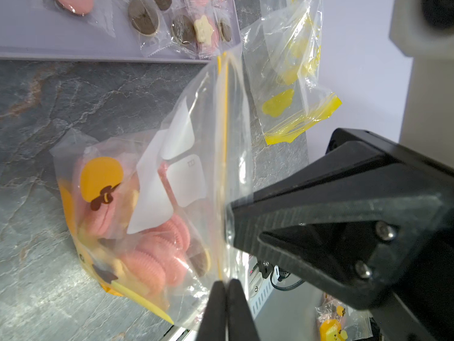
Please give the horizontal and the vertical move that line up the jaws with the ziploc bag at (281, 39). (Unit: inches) right 3.9 in and up 4.8 in
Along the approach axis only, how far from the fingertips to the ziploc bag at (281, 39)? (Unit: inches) ~13.2 in
